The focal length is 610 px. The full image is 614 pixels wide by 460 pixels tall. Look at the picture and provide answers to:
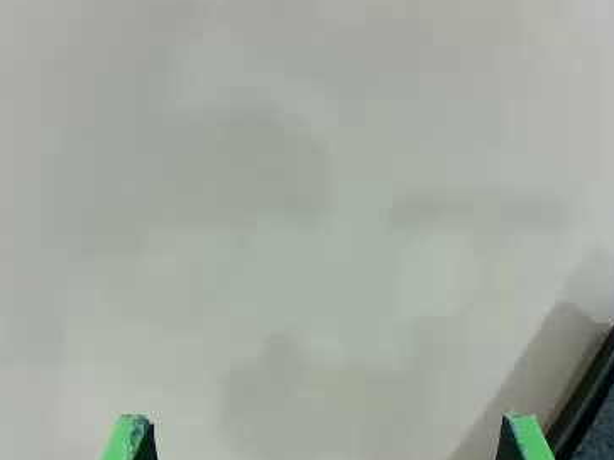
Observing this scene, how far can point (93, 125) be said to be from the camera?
0.252 m

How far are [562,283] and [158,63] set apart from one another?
21.3 centimetres

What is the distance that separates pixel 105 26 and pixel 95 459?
0.626 feet

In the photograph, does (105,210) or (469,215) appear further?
(469,215)

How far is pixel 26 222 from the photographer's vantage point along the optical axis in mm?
240

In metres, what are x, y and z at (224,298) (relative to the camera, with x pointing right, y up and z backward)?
(-0.034, -0.028, -0.248)

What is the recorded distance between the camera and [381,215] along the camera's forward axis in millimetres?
264

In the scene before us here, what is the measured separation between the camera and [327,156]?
26.5cm

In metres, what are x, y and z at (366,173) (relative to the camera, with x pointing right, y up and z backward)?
(0.026, 0.025, -0.266)

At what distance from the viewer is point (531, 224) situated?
275 mm

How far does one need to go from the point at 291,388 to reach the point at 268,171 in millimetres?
92

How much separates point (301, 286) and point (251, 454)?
0.240ft

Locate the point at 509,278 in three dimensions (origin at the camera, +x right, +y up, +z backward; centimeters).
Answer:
(9.3, -2.2, -26.8)

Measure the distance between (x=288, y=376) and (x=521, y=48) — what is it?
0.656 ft

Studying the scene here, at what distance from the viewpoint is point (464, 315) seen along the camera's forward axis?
0.859 ft

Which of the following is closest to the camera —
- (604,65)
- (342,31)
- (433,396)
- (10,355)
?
(10,355)

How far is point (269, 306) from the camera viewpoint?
0.819 ft

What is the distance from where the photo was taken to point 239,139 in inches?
10.24

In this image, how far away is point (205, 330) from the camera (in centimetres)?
24.4

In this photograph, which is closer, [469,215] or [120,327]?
[120,327]

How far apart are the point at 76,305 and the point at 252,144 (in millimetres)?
101

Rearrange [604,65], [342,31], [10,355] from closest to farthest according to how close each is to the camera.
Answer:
[10,355]
[342,31]
[604,65]
